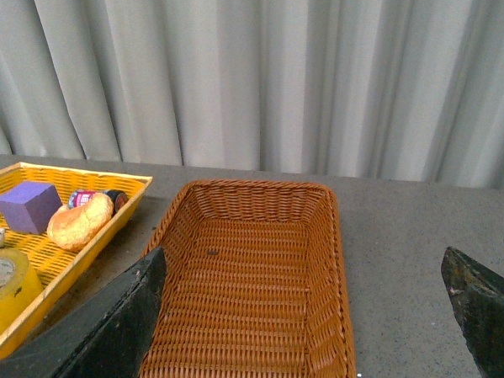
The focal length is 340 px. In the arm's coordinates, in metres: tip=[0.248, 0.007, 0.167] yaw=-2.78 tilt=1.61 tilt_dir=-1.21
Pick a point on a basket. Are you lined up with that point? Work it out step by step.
Basket: at (255, 302)
Where the gripper would land if lowered vertically: below the picture
Offset right in the picture ≈ -0.032 m
Offset up in the picture ≈ 0.214 m
Picture right, in the arm's axes = (cos(yaw), sin(yaw)) = (cos(-2.78), sin(-2.78)) = (-0.935, -0.354)
Picture up, in the arm's axes = (-sin(yaw), cos(yaw)) = (0.354, -0.935)
Move = offset right × picture right + offset up × picture up = -0.032 × (-0.935, -0.354) + 0.214 × (0.354, -0.935) = (0.106, -0.189) m
Goal = tip + move = (0.248, 0.007) + (0.106, -0.189) = (0.354, -0.182) m
Length of the move = √(0.106² + (-0.189)²) = 0.217 m
Lined up (within 0.02 m)? 0.217 ≥ 0.02, so no
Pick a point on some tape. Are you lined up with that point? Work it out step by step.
Tape: at (21, 287)
Where the gripper would land if lowered vertically: below the picture
Offset right in the picture ≈ -0.290 m
Offset up in the picture ≈ 0.193 m
Picture right, in the arm's axes = (cos(yaw), sin(yaw)) = (cos(-2.78), sin(-2.78)) = (-0.935, -0.354)
Picture up, in the arm's axes = (-sin(yaw), cos(yaw)) = (0.354, -0.935)
Move = offset right × picture right + offset up × picture up = -0.290 × (-0.935, -0.354) + 0.193 × (0.354, -0.935) = (0.339, -0.078) m
Goal = tip + move = (0.248, 0.007) + (0.339, -0.078) = (0.587, -0.071) m
Length of the move = √(0.339² + (-0.078)²) = 0.348 m
Lined up (within 0.02 m)? 0.348 ≥ 0.02, so no
